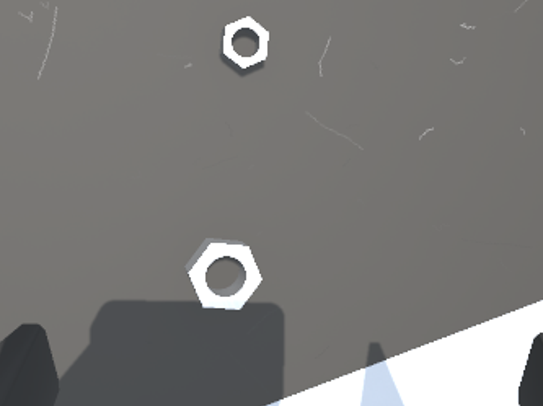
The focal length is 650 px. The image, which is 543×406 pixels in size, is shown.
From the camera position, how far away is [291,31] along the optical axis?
199 millimetres

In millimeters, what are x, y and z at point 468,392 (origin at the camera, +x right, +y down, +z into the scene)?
(69, 66, 229)

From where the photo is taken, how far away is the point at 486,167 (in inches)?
8.68

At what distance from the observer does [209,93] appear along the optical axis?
195 millimetres

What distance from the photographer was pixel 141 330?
19.7cm

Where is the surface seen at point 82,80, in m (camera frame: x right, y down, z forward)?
(-0.054, -0.035, 0.185)

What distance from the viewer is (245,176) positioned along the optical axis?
0.656 ft

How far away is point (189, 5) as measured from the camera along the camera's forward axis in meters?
0.19

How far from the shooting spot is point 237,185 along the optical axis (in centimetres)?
20.0

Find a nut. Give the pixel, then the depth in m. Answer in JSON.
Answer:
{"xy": [237, 289], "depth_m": 0.195}

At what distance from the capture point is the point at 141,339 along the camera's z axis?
0.646 ft
